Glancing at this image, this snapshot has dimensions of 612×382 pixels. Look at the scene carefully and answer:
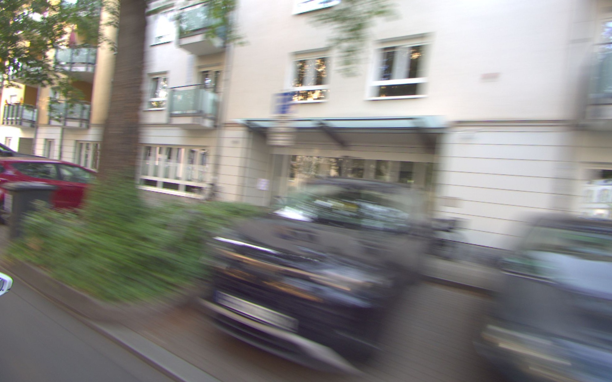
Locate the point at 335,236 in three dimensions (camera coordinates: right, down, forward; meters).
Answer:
(0.26, 0.32, 2.88)

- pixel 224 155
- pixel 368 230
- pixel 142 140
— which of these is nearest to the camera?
pixel 368 230

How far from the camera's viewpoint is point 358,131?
880 centimetres

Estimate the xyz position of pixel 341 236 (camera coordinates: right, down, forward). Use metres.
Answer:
(0.32, 0.33, 2.94)

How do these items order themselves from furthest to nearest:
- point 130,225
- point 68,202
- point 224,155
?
point 224,155 > point 68,202 > point 130,225

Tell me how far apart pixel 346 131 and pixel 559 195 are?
5.13m

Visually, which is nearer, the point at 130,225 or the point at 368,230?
the point at 368,230

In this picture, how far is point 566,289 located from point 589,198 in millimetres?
5521

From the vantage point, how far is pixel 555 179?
21.8 feet

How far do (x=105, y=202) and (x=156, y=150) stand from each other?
39.6 feet

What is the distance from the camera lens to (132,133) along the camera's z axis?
4.38 metres

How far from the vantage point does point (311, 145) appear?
1128 cm

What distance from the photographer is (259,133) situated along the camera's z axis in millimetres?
10705

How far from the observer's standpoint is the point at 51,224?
4570 millimetres

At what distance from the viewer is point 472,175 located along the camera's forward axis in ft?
24.3

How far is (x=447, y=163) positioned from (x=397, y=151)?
217cm

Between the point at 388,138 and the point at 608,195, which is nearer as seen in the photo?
the point at 608,195

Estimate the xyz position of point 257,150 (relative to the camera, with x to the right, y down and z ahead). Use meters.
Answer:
(-1.81, -1.70, 11.40)

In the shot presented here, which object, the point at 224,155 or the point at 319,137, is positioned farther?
the point at 224,155

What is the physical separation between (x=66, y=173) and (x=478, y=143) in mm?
10250

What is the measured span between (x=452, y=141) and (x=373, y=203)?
11.3 feet

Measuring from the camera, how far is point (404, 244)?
324 cm

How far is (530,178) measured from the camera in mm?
6857
